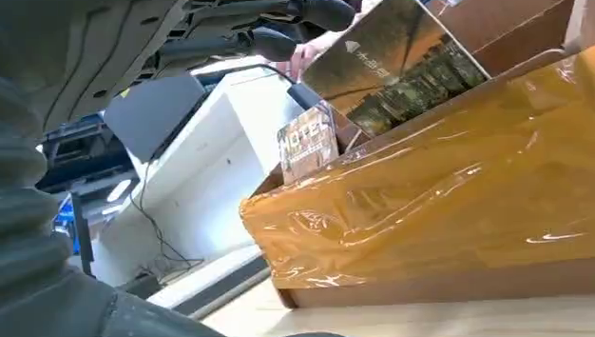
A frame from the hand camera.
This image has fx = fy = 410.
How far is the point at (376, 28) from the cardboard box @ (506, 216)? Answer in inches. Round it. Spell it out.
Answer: Three inches
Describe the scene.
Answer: A tilted view shows a cardboard box covered with shiny brown tape, with printed boxes or cards sticking out of its top. Dark robotic fingers reach in from above, and a grey ribbed part runs down the left side. Behind them are a white surface, a dark panel and some loose cables.
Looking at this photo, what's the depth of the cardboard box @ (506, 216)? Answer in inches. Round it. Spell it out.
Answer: Five inches
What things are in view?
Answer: Robotic fingers, taped cardboard box, printed items, cables, dark panel, white surface.
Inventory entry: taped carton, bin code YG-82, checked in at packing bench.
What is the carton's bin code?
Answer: The carton's bin code is YG-82.
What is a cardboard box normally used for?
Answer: It is normally used for storing or shipping things.
